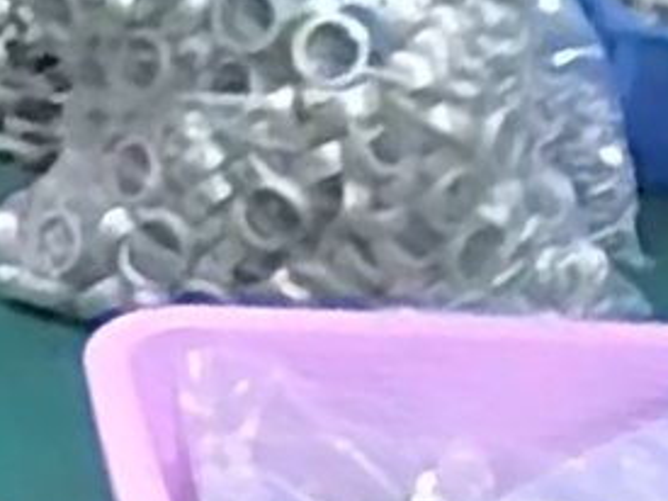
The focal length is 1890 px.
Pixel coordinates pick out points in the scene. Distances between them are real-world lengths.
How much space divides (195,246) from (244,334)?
0.442 ft

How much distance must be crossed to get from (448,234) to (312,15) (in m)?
0.09

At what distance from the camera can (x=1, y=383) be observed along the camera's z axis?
0.65 meters

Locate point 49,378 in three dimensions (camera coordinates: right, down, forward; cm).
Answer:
(-10.0, 4.5, 65.7)

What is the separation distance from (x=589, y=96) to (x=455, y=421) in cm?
33.3

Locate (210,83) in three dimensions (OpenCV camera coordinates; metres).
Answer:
(-0.044, -0.059, 0.669)

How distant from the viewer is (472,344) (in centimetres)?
58.4

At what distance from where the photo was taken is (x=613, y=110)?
0.88 metres

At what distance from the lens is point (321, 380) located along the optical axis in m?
0.56

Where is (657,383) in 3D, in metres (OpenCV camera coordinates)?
(0.099, 0.041, 0.593)

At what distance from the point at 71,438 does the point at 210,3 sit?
0.536ft

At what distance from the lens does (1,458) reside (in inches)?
23.73

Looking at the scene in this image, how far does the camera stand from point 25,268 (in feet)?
2.37

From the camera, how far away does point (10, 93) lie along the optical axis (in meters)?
0.89

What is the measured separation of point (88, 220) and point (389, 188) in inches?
4.79

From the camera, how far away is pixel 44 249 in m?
0.72

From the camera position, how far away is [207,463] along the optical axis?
54.5 cm

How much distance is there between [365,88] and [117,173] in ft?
0.34
